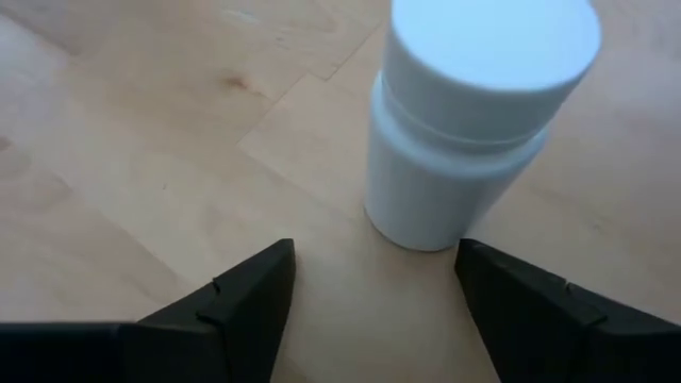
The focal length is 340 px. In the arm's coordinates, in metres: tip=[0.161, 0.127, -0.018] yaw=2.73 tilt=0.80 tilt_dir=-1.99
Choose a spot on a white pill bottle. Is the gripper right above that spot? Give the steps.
White pill bottle: at (468, 128)
Going straight down, the gripper lands at: (374, 252)
Offset right in the image ~ 0.010 m
Offset up in the image ~ 0.003 m
Image right, in the arm's axes = (cos(yaw), sin(yaw)) = (cos(2.73), sin(2.73)) = (-0.916, 0.400)
Image up, in the arm's axes = (-sin(yaw), cos(yaw)) = (-0.400, -0.916)
Move = offset right * image right + offset up * image up = 0.010 * (-0.916, 0.400) + 0.003 * (-0.400, -0.916) = (-0.010, 0.001) m
Goal = tip + move = (0.161, 0.127) + (-0.010, 0.001) = (0.151, 0.128) m
Distance to move = sqrt((-0.010)**2 + 0.001**2) = 0.010 m
Lined up (within 0.02 m)? 0.010 < 0.02, so yes
